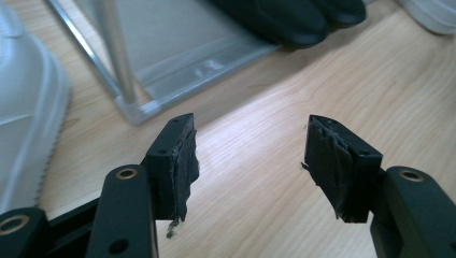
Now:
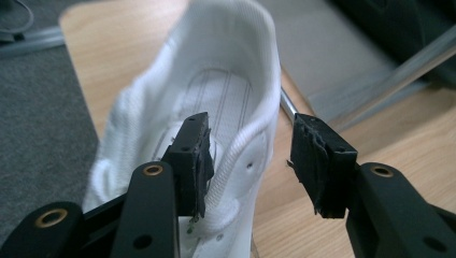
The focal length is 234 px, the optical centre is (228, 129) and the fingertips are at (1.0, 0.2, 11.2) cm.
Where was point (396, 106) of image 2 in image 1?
[244, 71]
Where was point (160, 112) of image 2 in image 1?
out of view
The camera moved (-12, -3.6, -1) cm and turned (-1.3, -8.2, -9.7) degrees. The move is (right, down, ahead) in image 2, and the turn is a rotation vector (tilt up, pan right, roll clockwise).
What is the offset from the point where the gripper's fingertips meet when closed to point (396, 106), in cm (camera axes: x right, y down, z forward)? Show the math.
Match in image 1: (244, 71)
Lens distortion: small
Corrected for the turn = (244, 71) rotated by (1.3, 8.2, 9.7) degrees = (289, 70)
Disparity in x = 289 - 396 = -107 px
Pixels from centre = 289 - 228 = 61 px
Depth = (focal length * move right - pixels from centre * move ahead) / disparity = (234 * (-12) - 61 * (-1)) / (-107) = (-2808 - (-61)) / (-107) = -2747 / (-107) = 25.7 cm
Right of the camera ≈ 18.7 cm
Down from the camera ≈ -2.5 cm
Offset = (right, down, depth) - fingertips = (18.7, -2.5, 25.7) - (1.0, 0.2, 11.2) = (17.7, -2.7, 14.5) cm
Would closing now pinch that exact spot? no
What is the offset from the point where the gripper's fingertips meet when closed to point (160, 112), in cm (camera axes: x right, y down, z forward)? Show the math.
Match in image 1: out of view, so can't triangulate
Depth ≈ 18.2 cm
Right of the camera = (x - centre x) * depth / focal length = (160 - 228) * 18.2 / 234 = -5.3 cm
Down from the camera = (y - centre y) * depth / focal length = (112 - 129) * 18.2 / 234 = -1.3 cm
Offset = (right, down, depth) - fingertips = (-5.3, -1.3, 18.2) - (1.0, 0.2, 11.2) = (-6.3, -1.5, 7.0) cm
Would closing now pinch that exact spot? no
